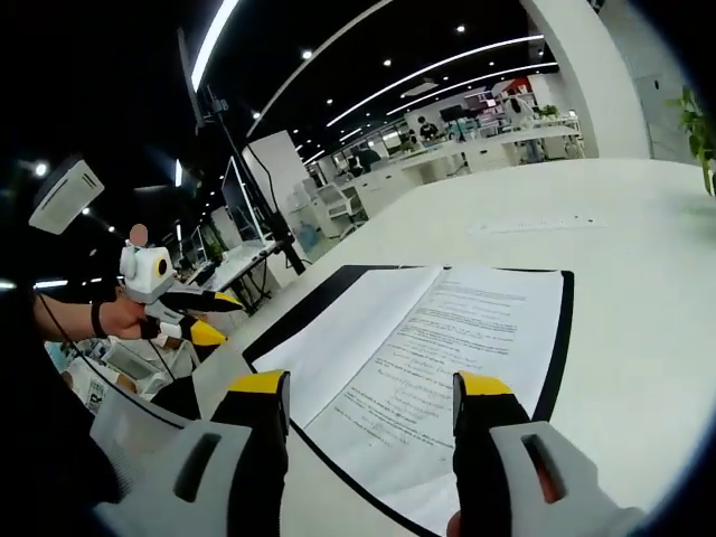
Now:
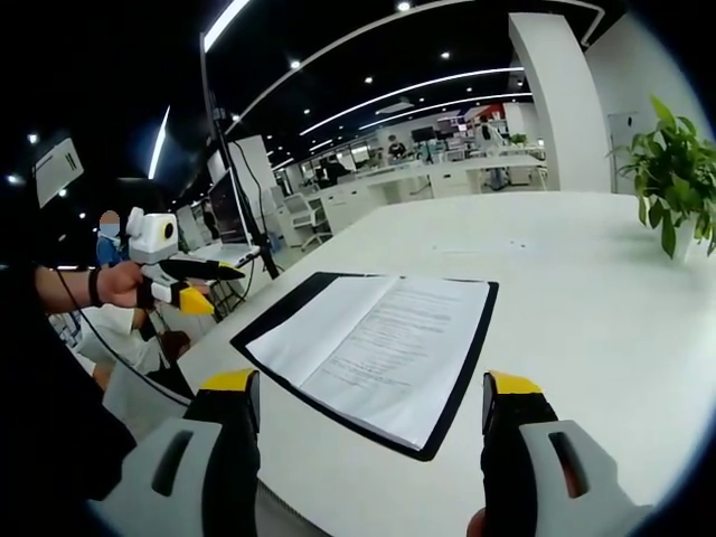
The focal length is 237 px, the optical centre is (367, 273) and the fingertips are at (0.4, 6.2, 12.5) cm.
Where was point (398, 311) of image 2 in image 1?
[443, 320]
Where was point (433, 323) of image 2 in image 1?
[492, 339]
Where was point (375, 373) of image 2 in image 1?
[405, 420]
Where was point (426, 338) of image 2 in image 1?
[483, 364]
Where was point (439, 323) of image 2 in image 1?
[500, 339]
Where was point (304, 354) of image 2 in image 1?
[318, 377]
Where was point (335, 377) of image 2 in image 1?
[349, 421]
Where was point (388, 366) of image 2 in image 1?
[426, 411]
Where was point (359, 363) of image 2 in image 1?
[384, 401]
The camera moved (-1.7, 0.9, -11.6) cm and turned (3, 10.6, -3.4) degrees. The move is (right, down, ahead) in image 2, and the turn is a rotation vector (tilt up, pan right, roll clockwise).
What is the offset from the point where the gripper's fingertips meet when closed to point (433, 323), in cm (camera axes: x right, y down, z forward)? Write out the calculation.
Match in image 1: (492, 339)
Lens distortion: too large to triangulate
Depth by eye ≈ 33.9 cm
Right of the camera ≈ 9.9 cm
Down from the camera ≈ 7.5 cm
From the fingertips = (right, down, depth) - fingertips = (9.9, 7.5, 33.9) - (0.4, 6.2, 12.5) = (9.5, 1.3, 21.4) cm
Between the fingers? no
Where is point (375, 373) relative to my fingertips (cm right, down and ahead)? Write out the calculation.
Match in image 1: (405, 420)
Lens distortion: too large to triangulate
Depth by eye ≈ 28.6 cm
Right of the camera ≈ 1.0 cm
Down from the camera ≈ 12.8 cm
From the fingertips = (right, down, depth) - fingertips = (1.0, 12.8, 28.6) - (0.4, 6.2, 12.5) = (0.6, 6.6, 16.1) cm
Between the fingers? no
